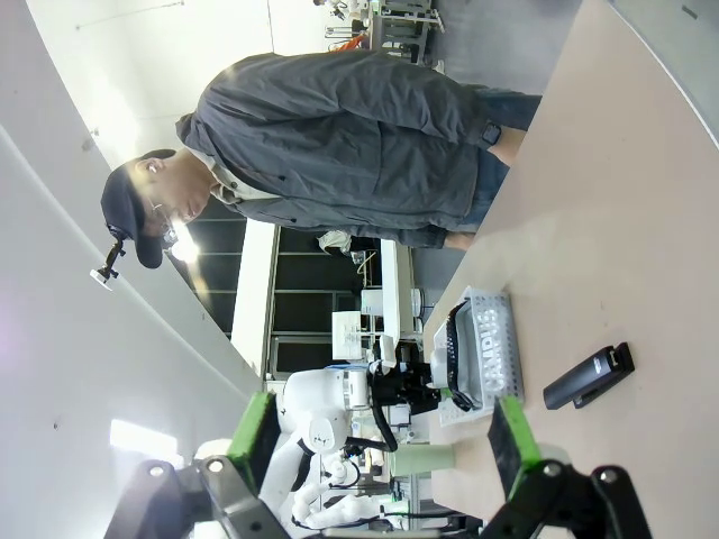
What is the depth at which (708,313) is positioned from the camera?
23.7 centimetres

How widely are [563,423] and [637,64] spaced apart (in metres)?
0.437

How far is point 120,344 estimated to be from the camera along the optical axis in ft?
7.397

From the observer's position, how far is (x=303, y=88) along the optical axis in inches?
26.33

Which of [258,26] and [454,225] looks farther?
[258,26]

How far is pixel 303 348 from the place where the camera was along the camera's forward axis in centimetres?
554.1

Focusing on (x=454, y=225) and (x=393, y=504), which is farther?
(x=393, y=504)

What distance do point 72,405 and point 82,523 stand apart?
2.233 feet

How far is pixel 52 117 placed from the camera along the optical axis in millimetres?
1541

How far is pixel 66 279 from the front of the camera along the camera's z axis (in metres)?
1.749

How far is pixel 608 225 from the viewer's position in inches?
15.12

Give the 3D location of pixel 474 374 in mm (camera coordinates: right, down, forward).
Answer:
(190, 159, 638)

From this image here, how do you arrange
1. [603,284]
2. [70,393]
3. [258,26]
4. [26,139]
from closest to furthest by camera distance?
[603,284]
[26,139]
[70,393]
[258,26]

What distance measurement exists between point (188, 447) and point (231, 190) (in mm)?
3010

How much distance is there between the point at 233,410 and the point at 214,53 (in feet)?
12.650

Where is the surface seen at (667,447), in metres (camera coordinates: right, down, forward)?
(0.277, 0.152, 0.265)

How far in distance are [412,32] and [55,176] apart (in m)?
3.599

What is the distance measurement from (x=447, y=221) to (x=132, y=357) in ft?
7.695

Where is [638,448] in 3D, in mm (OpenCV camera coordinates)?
(275, 168, 306)

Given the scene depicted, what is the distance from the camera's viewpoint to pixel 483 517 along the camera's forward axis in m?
0.697

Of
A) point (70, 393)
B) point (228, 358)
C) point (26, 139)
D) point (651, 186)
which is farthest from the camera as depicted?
point (228, 358)

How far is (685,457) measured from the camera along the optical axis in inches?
9.40

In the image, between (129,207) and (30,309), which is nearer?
(129,207)
